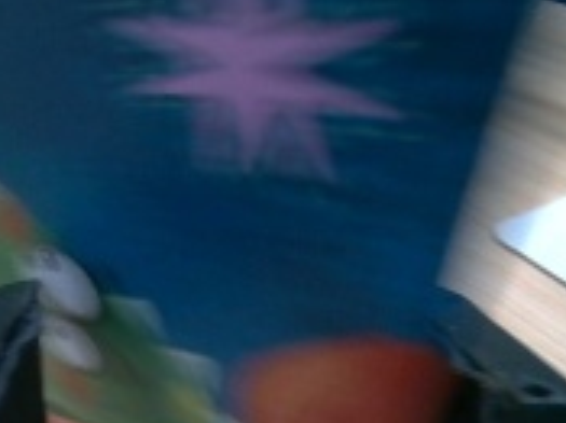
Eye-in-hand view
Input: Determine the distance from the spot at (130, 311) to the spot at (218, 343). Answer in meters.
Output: 0.013 m
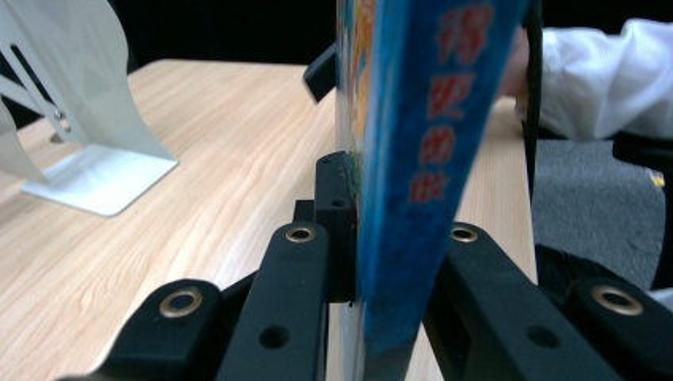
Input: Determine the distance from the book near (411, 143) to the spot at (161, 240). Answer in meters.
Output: 0.276 m
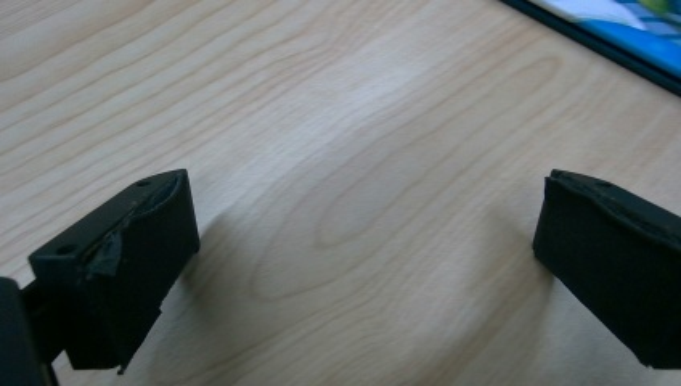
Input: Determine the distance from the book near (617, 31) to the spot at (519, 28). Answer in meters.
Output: 0.034 m
